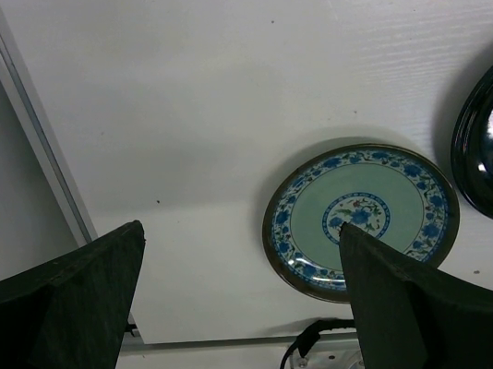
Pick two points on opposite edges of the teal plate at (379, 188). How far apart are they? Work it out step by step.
Physical span ≈ 14.7 cm
Edges: (267, 255), (447, 183)
Span in the image = √((447 - 267)² + (255 - 183)²) = 194 px
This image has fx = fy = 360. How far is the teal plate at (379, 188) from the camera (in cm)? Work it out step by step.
Depth = focal length × physical span / span in the image = 360 × 14.7 / 194 = 27.3 cm
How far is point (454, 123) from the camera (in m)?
0.252
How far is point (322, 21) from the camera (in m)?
0.225
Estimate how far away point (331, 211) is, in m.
0.289
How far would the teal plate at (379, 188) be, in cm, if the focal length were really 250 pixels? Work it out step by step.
Depth = focal length × physical span / span in the image = 250 × 14.7 / 194 = 18.9 cm
